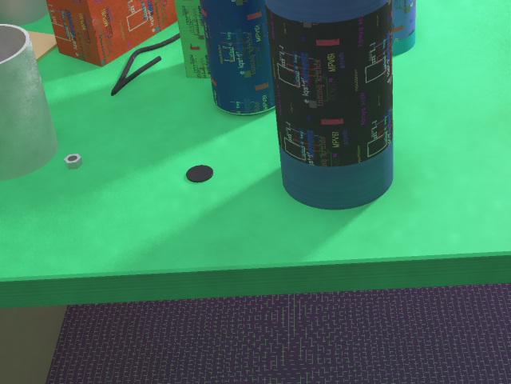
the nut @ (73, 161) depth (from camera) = 76.4 cm.
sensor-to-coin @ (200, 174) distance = 73.9 cm.
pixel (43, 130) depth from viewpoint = 76.5 cm.
